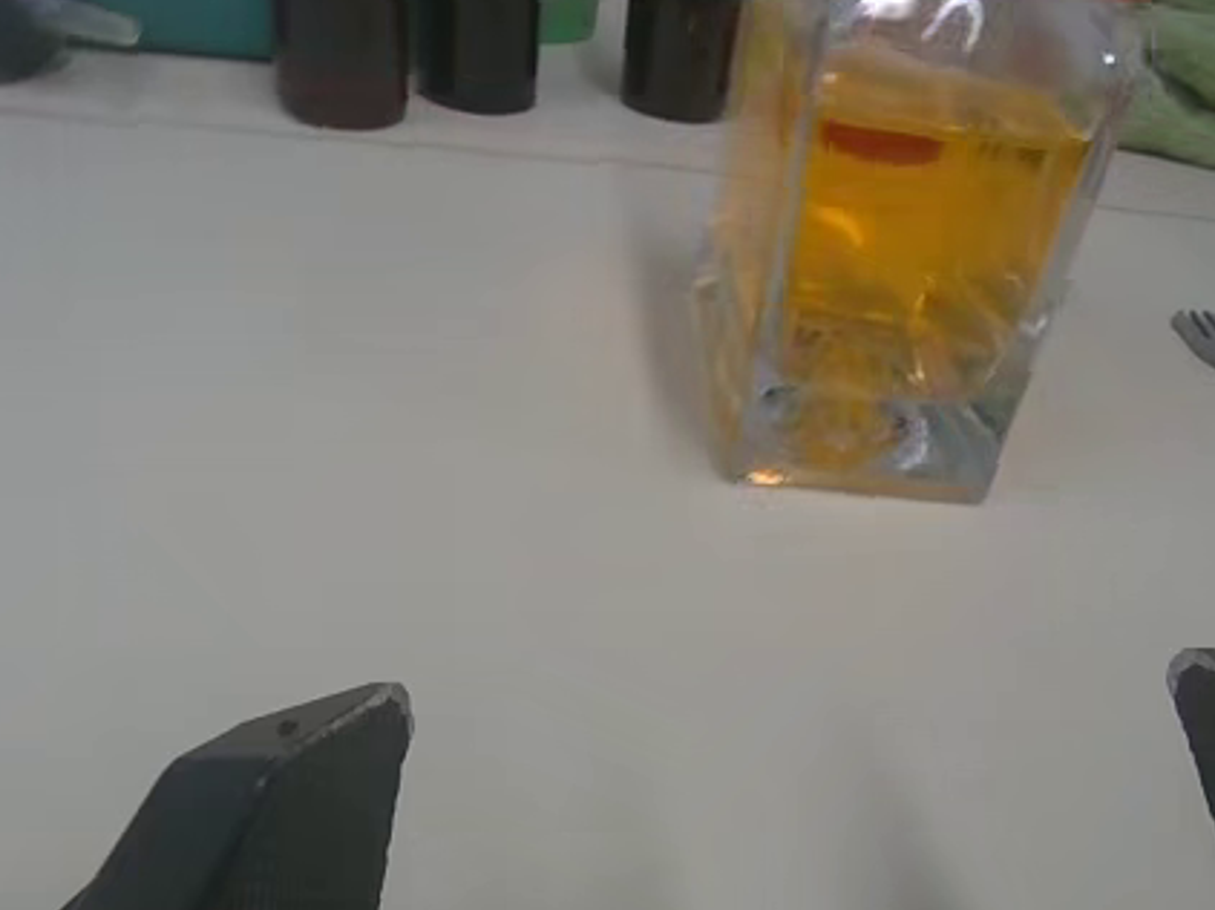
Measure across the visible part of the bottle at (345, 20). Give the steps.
Physical span ≈ 3.5 cm
Endpoints: (277, 20), (407, 20)
Span in pixels = 407 − 277 = 130 px
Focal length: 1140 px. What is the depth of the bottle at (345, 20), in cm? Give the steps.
Distance from the camera = focal length × physical span ÷ span in pixels = 1140 × 3.5 ÷ 130 = 30.7 cm
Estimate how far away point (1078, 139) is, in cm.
18.5
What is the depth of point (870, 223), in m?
0.191
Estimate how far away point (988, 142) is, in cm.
18.4
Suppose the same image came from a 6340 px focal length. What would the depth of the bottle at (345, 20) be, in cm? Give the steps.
Distance from the camera = focal length × physical span ÷ span in pixels = 6340 × 3.5 ÷ 130 = 170.7 cm
